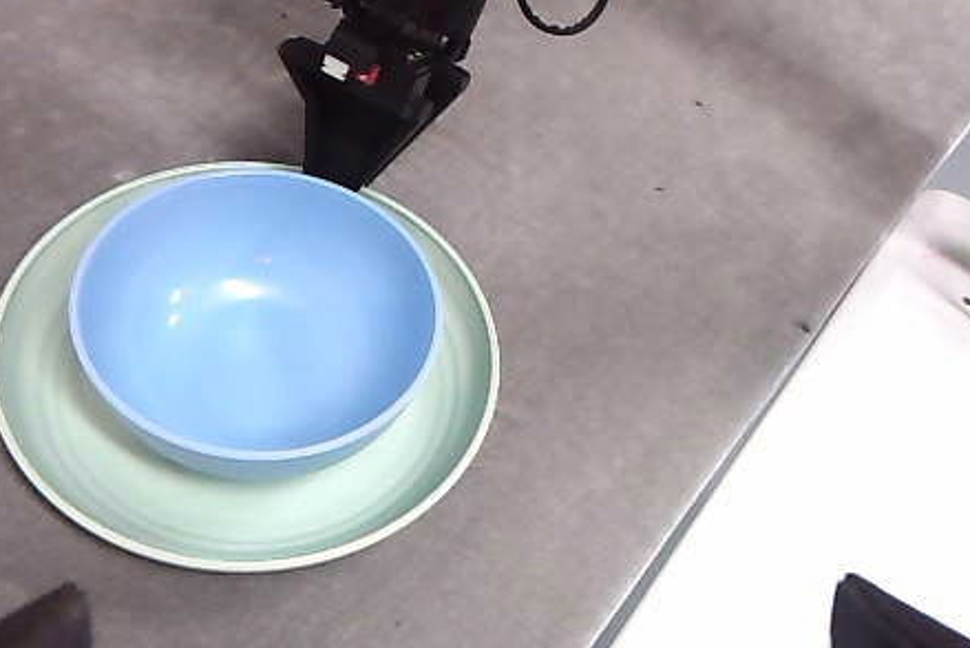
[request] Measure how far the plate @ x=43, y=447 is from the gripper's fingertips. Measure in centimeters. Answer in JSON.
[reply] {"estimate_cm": 30.7}
